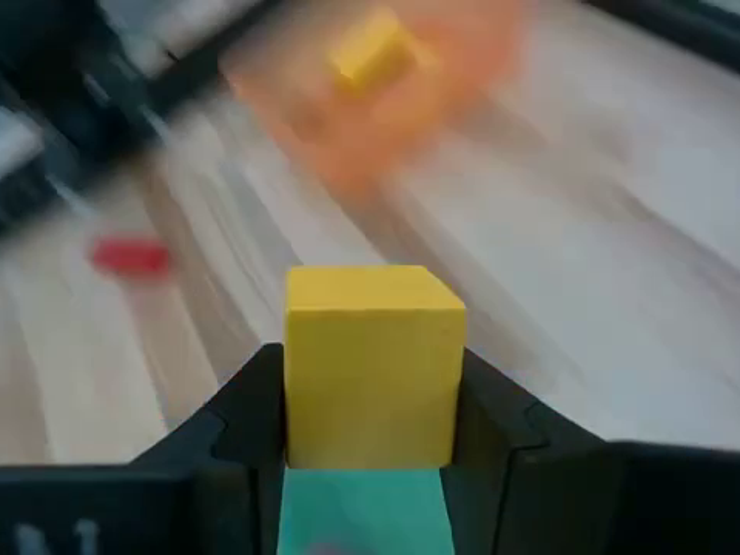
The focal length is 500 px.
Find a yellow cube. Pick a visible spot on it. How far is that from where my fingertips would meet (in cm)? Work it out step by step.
Where the fingertips would meet: pixel (348, 364), depth ≈ 10.9 cm
Yellow cube: pixel (375, 316), depth ≈ 8.0 cm
Ahead = object depth - fingertip depth = 8.0 - 10.9 = -2.9 cm
Right of the fingertips ≈ 0.2 cm
Down from the fingertips ≈ -1.3 cm
Distance = sqrt(ahead^2 + right^2 + down^2) = sqrt((-2.9)^2 + 0.2^2 + (-1.3)^2) = 3.2 cm
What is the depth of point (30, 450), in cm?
35.3
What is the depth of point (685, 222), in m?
0.26
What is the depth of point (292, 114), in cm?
40.3
